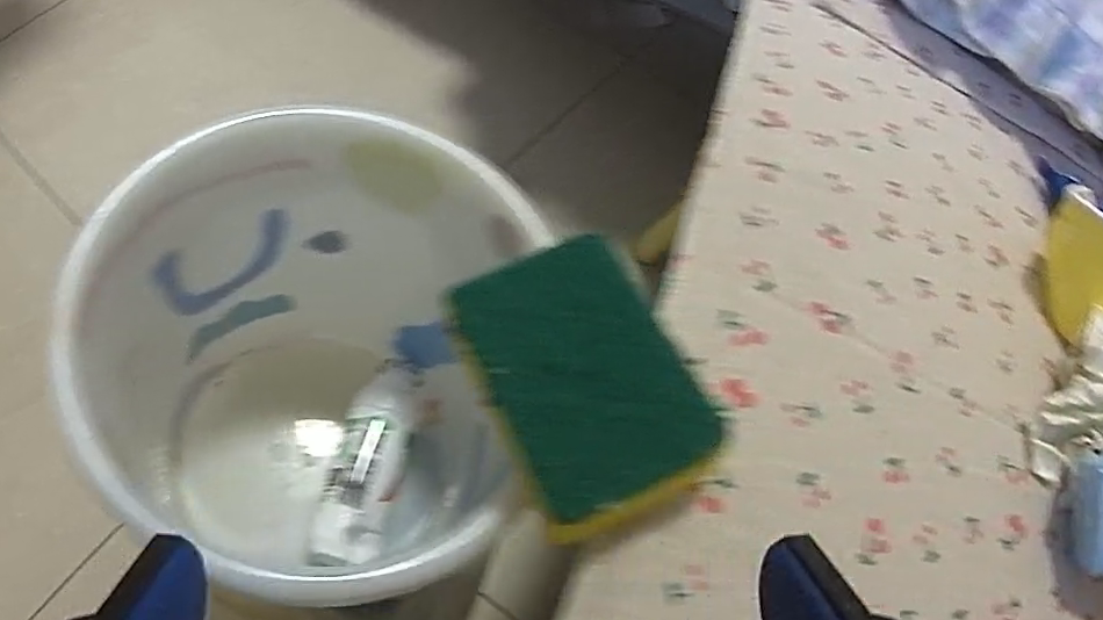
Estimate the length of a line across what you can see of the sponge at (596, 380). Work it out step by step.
True size ≈ 5.8 cm
Edges: (500, 429), (674, 342)
Apparent size = √((674 − 500)² + (429 − 342)²) = 195 px
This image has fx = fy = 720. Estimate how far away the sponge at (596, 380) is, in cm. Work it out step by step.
Distance from the camera = focal length × true size ÷ apparent size = 720 × 5.8 ÷ 195 = 21.4 cm
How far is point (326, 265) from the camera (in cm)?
35.4
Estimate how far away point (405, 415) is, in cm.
37.7
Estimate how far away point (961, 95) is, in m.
0.376
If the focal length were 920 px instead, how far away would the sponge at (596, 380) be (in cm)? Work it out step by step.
Distance from the camera = focal length × true size ÷ apparent size = 920 × 5.8 ÷ 195 = 27.4 cm
